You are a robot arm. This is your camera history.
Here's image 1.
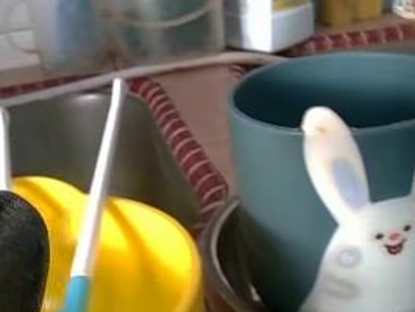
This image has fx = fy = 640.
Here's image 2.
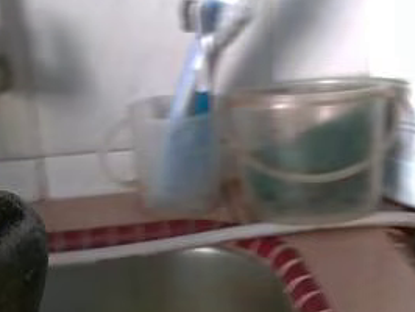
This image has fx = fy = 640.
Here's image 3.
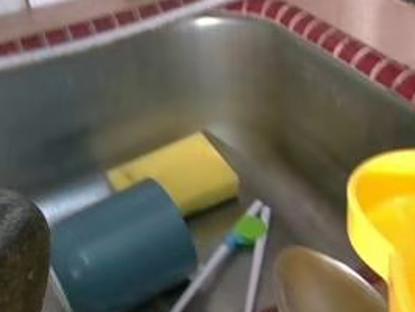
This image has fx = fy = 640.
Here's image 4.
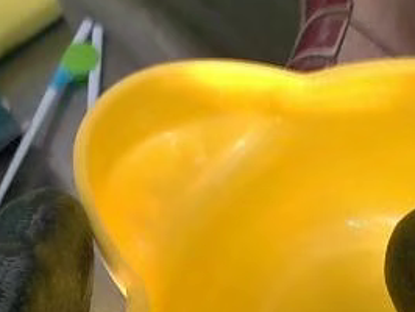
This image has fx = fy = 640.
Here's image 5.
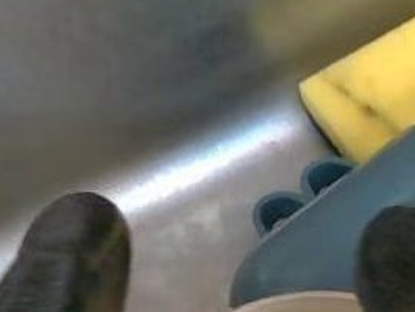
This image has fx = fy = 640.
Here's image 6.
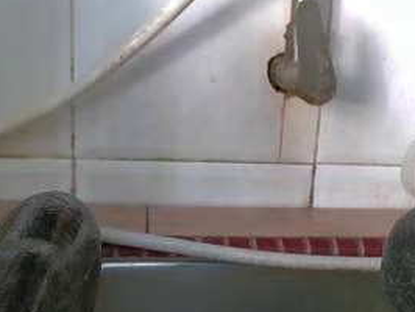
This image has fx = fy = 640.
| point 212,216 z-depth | 0.48m |
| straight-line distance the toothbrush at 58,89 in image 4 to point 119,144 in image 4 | 0.30m |
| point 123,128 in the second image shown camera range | 0.50m |
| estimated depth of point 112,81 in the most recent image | 0.47m |
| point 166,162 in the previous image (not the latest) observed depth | 0.29m |
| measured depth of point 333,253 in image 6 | 0.43m |
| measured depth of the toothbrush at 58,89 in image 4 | 0.41m |
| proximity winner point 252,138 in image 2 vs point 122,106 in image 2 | point 252,138 in image 2 |
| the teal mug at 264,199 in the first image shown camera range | 0.22m |
